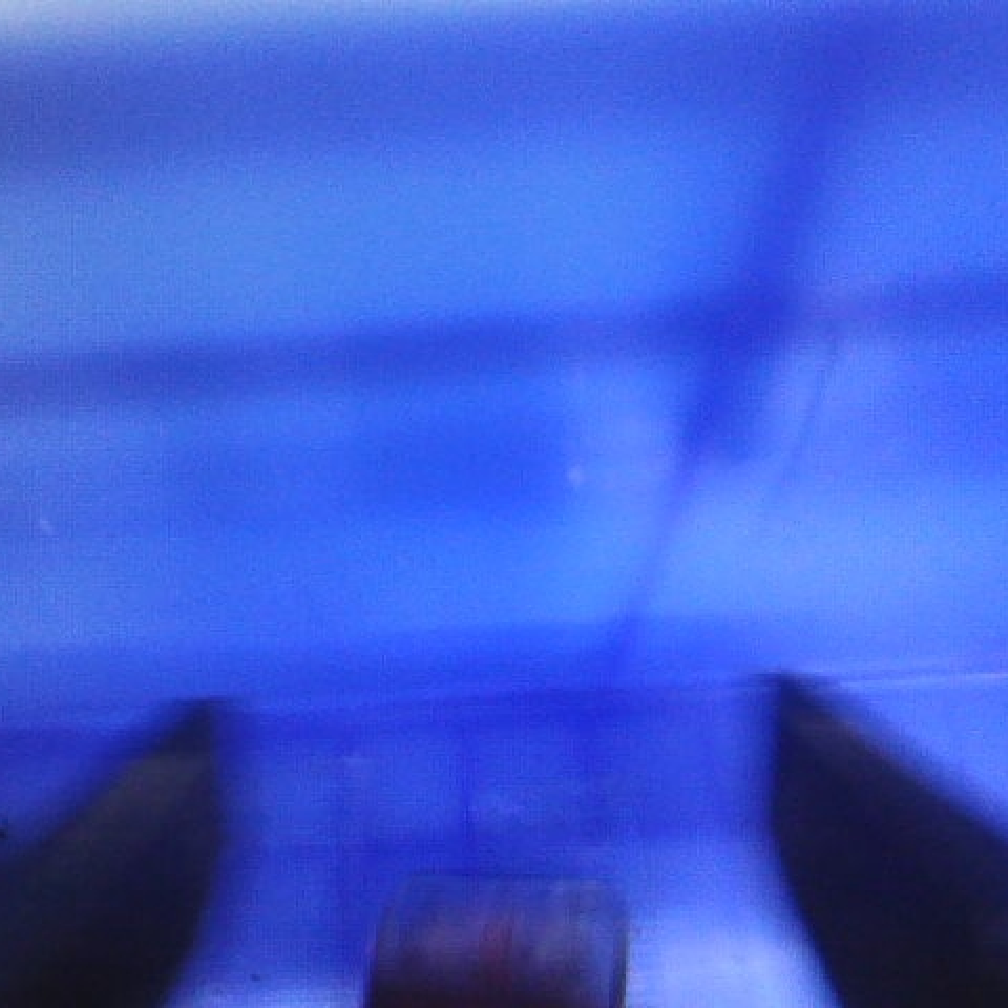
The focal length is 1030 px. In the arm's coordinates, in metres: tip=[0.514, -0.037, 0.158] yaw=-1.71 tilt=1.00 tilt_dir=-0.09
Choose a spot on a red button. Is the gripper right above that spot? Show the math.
Red button: at (500, 941)
Going straight down, the gripper lands at: (493, 761)
Offset right in the picture: about -0.004 m
Offset up in the picture: about -0.007 m
Picture right, in the arm's axes = (cos(yaw), sin(yaw)) = (cos(-1.71), sin(-1.71)) = (-0.139, -0.990)
Picture up, in the arm's axes = (-sin(yaw), cos(yaw)) = (0.990, -0.139)
Move = offset right * picture right + offset up * picture up = -0.004 * (-0.139, -0.990) + (-0.007) * (0.990, -0.139) = (-0.006, 0.005) m
New position = tip + move = (0.514, -0.037) + (-0.006, 0.005) = (0.508, -0.032) m
Distance to move = sqrt((-0.006)^2 + 0.005^2) = 0.008 m
Lined up (within 0.02 m)? 0.008 < 0.02, so yes
